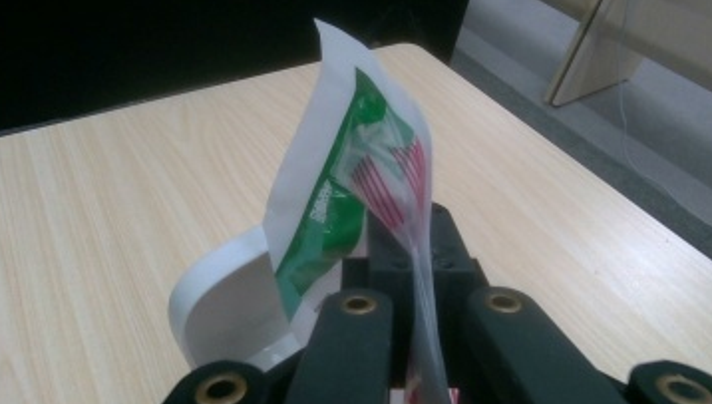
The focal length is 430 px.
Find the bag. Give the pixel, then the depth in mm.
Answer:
(360, 178), 102 mm

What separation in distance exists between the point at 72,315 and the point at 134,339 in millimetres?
49

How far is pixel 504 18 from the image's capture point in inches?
84.62

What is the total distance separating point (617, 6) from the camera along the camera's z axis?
1352mm

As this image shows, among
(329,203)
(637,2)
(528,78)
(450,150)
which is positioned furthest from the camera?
(528,78)

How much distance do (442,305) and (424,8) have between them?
1232mm

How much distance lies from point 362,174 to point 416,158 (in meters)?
0.014

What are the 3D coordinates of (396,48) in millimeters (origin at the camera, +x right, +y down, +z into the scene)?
(57, -211, 594)

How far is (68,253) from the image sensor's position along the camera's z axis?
0.333 metres

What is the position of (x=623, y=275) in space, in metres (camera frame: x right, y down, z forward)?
(0.233, 0.064, 0.369)

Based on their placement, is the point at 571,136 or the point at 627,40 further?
the point at 571,136

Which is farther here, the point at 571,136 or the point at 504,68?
the point at 504,68

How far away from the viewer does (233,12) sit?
0.808 m

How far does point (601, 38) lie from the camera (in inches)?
57.67

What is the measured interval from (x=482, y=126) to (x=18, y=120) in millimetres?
740

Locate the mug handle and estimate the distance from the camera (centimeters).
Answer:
(225, 297), 14.2 centimeters

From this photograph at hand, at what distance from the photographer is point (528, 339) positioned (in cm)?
6.1

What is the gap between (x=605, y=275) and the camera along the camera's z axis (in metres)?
0.367

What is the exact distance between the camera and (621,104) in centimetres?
172.9
